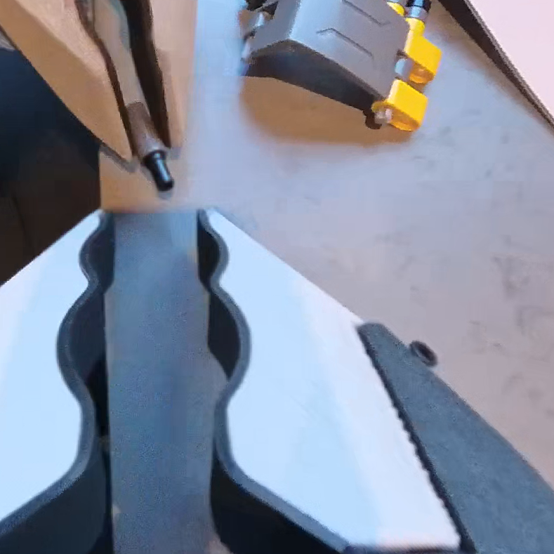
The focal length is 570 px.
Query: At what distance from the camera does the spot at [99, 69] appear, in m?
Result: Approximately 0.124 m.
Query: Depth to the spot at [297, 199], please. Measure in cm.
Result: Approximately 16.4 cm.
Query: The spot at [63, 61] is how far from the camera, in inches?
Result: Approximately 4.8 in.
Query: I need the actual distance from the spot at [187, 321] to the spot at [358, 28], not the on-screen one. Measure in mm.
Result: Approximately 89 mm.
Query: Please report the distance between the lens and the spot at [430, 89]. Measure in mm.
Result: Approximately 178 mm.
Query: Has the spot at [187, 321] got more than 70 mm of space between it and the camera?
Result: Yes.
